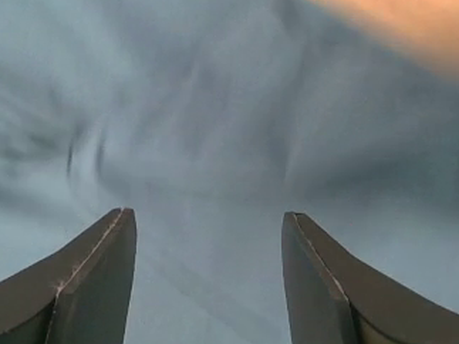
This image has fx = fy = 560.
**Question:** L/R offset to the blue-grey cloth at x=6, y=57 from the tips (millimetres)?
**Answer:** left by 93 millimetres

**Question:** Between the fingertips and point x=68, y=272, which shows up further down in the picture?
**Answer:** point x=68, y=272

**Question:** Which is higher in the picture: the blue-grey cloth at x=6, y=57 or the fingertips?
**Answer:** the blue-grey cloth at x=6, y=57

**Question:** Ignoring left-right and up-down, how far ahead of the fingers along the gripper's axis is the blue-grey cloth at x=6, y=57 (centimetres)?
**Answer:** 11.4 centimetres

